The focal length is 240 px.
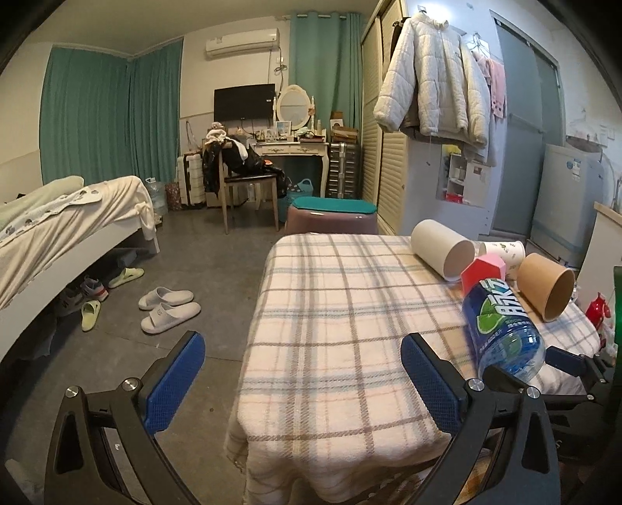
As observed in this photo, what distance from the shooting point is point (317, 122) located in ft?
7.490

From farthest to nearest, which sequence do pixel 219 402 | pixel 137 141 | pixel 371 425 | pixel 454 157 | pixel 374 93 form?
pixel 137 141, pixel 374 93, pixel 454 157, pixel 219 402, pixel 371 425

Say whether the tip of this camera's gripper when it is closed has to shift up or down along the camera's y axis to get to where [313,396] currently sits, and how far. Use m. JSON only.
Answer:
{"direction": "down", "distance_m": 0.068}

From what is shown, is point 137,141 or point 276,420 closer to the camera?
point 276,420

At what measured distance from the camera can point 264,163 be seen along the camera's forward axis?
1.713 meters

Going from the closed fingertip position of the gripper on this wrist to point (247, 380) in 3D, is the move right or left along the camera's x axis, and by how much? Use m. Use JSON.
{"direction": "left", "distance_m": 0.045}

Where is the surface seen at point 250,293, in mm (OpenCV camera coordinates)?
(-253, 137, 1151)

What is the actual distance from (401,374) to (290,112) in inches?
107.82

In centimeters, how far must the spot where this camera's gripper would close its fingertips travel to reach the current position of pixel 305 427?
8.3

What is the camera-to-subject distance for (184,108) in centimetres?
230.2

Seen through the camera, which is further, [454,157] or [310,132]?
[310,132]

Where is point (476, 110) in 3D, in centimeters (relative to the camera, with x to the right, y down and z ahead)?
(81.8, -73.1, 71.2)

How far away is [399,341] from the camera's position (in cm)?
21.9

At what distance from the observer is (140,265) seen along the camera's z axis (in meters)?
1.371

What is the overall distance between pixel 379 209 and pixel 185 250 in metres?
1.590

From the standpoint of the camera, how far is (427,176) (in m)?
1.119

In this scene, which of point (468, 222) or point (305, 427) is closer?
point (305, 427)

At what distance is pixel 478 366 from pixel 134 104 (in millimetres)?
4099

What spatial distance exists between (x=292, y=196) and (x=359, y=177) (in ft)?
2.930

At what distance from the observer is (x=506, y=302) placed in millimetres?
161

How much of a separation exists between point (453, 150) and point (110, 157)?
3757 mm

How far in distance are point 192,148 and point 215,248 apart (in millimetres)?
1840

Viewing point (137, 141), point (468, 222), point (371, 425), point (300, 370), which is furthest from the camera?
point (137, 141)

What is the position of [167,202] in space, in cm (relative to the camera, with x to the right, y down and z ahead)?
(-163.1, -76.7, 249.8)

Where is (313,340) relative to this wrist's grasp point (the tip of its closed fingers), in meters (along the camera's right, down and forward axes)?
(0.011, 0.037, 0.093)

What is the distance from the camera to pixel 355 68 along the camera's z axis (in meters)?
1.954

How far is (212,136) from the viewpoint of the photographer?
61.20 inches
